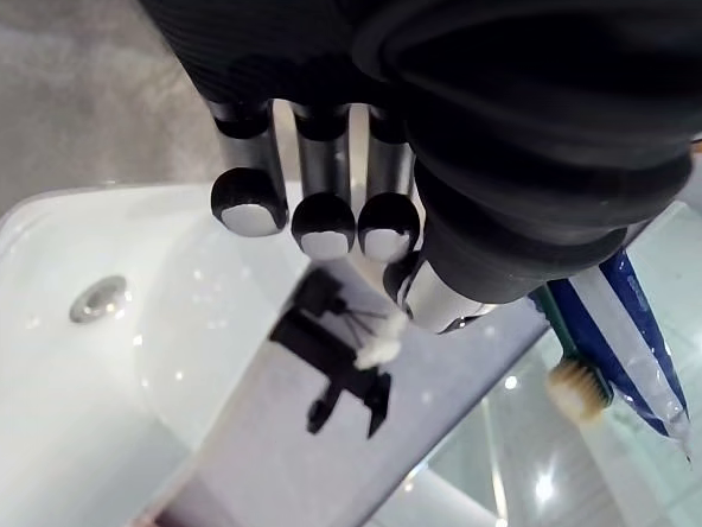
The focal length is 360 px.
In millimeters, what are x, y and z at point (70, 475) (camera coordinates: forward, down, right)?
(346, 206, -272)

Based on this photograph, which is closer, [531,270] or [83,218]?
[531,270]

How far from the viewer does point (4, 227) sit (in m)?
0.185

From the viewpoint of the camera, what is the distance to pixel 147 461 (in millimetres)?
414

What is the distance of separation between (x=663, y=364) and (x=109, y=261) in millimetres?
341

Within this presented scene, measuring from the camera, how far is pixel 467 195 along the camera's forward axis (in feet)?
0.209

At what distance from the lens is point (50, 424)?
1.056 ft

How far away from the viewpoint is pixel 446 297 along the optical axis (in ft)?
0.310

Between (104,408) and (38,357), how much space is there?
0.138 metres

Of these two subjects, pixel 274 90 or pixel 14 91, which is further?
pixel 14 91

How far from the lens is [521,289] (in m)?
0.082

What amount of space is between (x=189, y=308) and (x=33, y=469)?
0.186m

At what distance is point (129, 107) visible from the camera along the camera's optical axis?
8.36 inches

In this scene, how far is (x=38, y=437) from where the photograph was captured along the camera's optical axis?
0.312 meters

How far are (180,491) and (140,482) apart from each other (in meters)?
0.314

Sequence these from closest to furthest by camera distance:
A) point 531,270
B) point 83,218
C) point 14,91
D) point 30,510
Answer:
1. point 531,270
2. point 14,91
3. point 83,218
4. point 30,510

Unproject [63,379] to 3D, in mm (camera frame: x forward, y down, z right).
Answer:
(320, 102, -252)
